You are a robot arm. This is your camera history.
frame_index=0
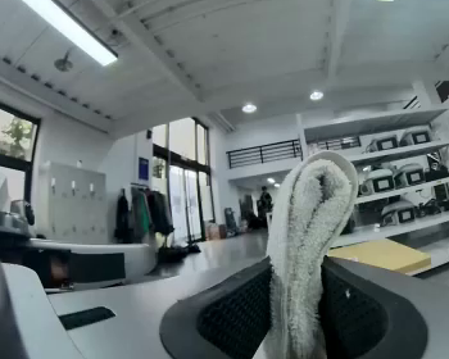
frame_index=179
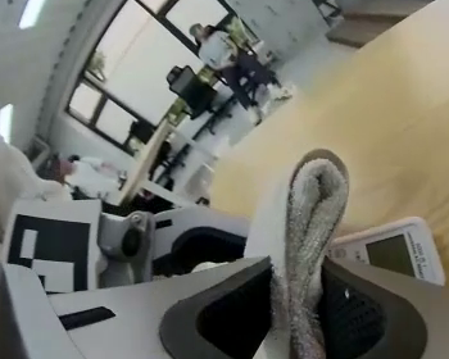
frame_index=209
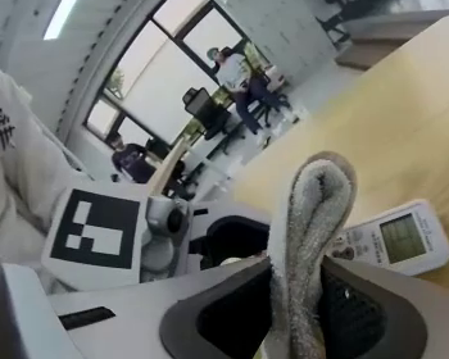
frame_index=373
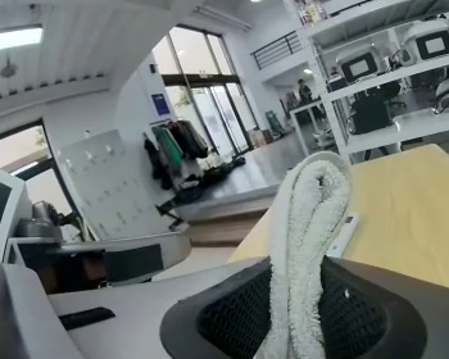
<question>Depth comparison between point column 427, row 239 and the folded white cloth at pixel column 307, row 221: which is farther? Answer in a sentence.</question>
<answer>Of point column 427, row 239 and the folded white cloth at pixel column 307, row 221, the camera is farther from point column 427, row 239.</answer>
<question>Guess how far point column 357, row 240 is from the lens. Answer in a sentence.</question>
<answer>The z-distance from the camera to point column 357, row 240 is 1.0 ft.</answer>
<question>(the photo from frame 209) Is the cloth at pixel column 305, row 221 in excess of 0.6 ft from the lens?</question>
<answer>No</answer>
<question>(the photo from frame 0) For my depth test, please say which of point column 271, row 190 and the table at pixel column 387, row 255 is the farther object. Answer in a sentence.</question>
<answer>Ranking point column 271, row 190 and the table at pixel column 387, row 255 by depth, the farther comes out as point column 271, row 190.</answer>
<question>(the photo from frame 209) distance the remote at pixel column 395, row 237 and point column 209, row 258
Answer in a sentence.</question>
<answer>distance from the remote at pixel column 395, row 237 to point column 209, row 258 is roughly 0.5 ft</answer>
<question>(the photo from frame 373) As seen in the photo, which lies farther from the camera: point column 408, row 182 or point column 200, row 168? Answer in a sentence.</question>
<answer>From the camera's viewpoint, the farther of point column 408, row 182 and point column 200, row 168 is point column 200, row 168.</answer>
